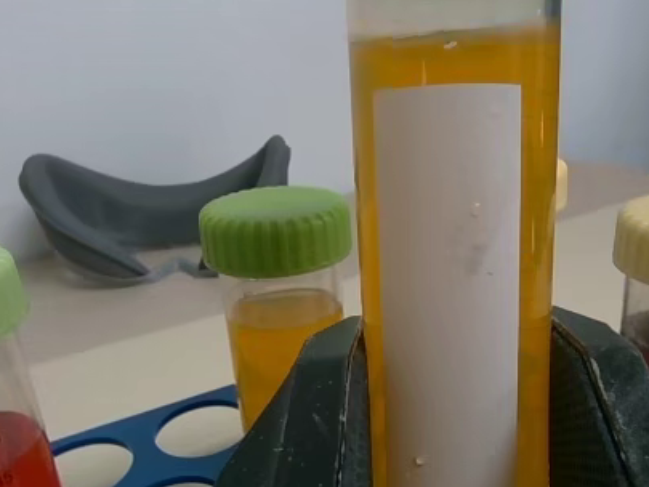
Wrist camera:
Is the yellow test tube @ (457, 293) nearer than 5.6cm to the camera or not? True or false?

False

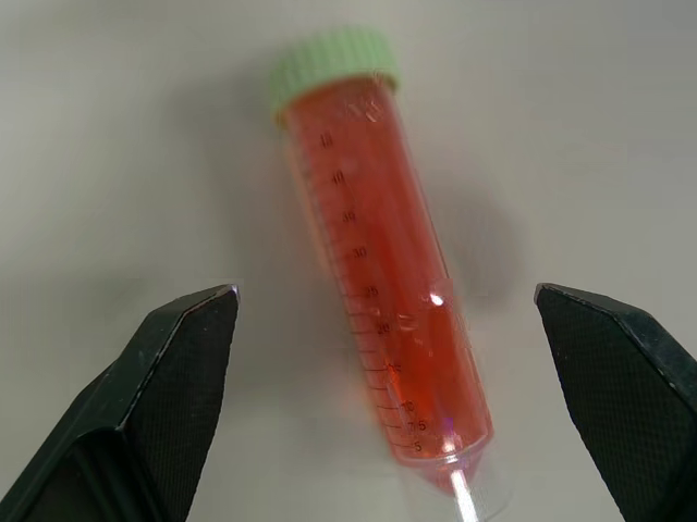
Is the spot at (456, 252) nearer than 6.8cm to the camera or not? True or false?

False

